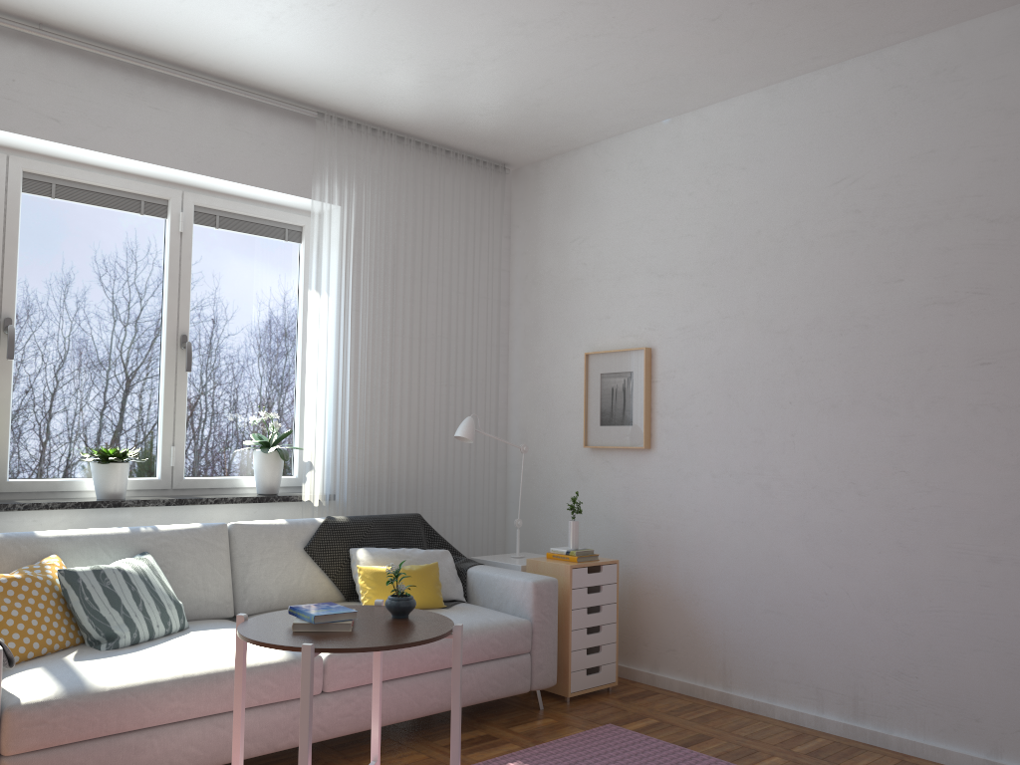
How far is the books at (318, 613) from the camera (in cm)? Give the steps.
Opposite edges: (292, 615), (356, 610)
Real span ≈ 18.5 cm
Span in pixels = √((356 − 292)² + (615 − 610)²) = 64 px
Focal length ≈ 880 px
Distance from the camera = focal length × real span / span in pixels = 880 × 18.5 / 64 = 254.4 cm
